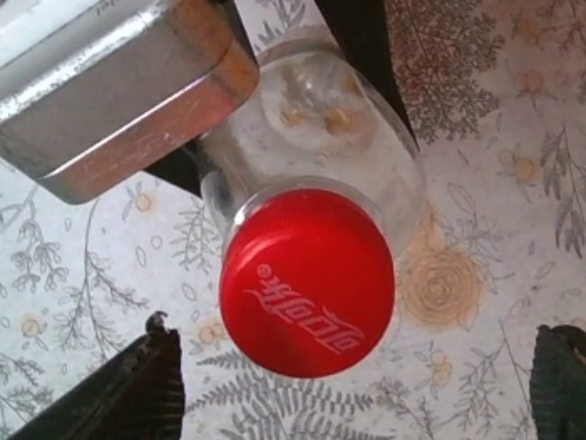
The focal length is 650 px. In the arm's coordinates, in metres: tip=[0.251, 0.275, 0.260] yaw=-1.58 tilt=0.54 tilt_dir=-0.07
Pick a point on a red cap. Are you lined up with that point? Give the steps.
Red cap: at (305, 291)
Spot straight below the gripper: (354, 344)
Gap right in the picture ≈ -0.007 m
Gap up in the picture ≈ 0.009 m
Picture right, in the arm's axes = (cos(yaw), sin(yaw)) = (cos(-1.58), sin(-1.58)) = (-0.009, -1.000)
Picture up, in the arm's axes = (-sin(yaw), cos(yaw)) = (1.000, -0.009)
Move = gap right × picture right + gap up × picture up = -0.007 × (-0.009, -1.000) + 0.009 × (1.000, -0.009) = (0.009, 0.007) m
Target = tip + move = (0.251, 0.275) + (0.009, 0.007) = (0.260, 0.282) m
Length of the move = √(0.009² + 0.007²) = 0.011 m
Lined up (within 0.02 m)? 0.011 < 0.02, so yes
